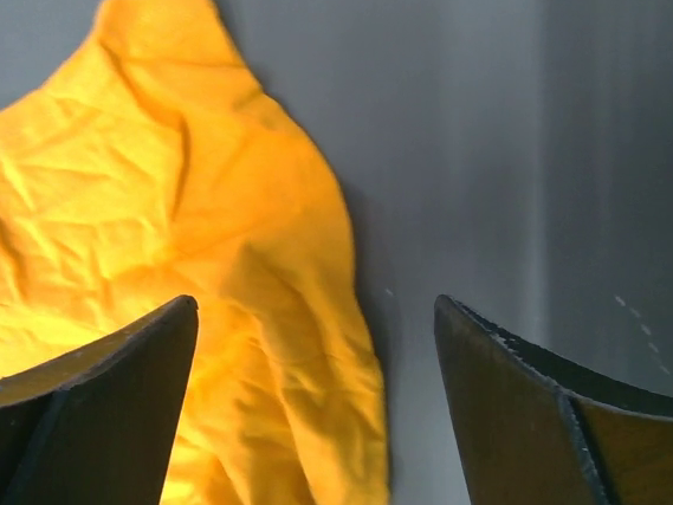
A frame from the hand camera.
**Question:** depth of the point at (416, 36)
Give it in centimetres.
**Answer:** Approximately 15.6 cm

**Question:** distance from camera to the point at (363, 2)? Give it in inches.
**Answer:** Approximately 6.3 in

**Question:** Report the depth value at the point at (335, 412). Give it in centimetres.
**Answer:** Approximately 16.1 cm

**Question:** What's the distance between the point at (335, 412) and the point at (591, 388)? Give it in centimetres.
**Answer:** Approximately 9.8 cm

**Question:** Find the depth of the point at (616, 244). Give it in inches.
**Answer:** Approximately 5.8 in

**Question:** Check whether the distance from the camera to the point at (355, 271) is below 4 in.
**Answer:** No

